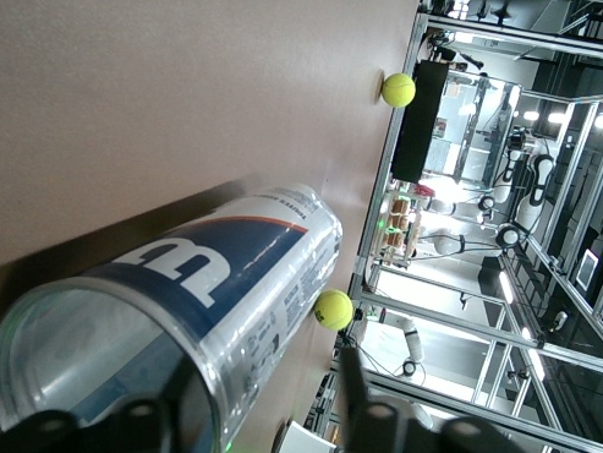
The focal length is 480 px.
- Depth to the can at 188,301, please. Use cm. Roughly is fine. Number only.
= 14
- How far off is the surface at 72,16 from whoever took this picture, in cm? Roughly is fine. Number only.
= 13
- Depth reading at the surface at 559,43, in cm? Roughly is fine. Number only.
= 172
- Tell me the distance from the viewpoint to the surface at 207,283. Use cm. Roughly is fine. Number only.
= 15
- Is the distance from the camera to the surface at 203,96 greater than the distance to the surface at 345,81?
= no
- how far between the surface at 379,405 and the surface at 207,283
Use cm. Roughly is fine. Number only.
= 7
- Estimate depth: the surface at 204,227. Use cm. Roughly is fine. Number only.
= 19
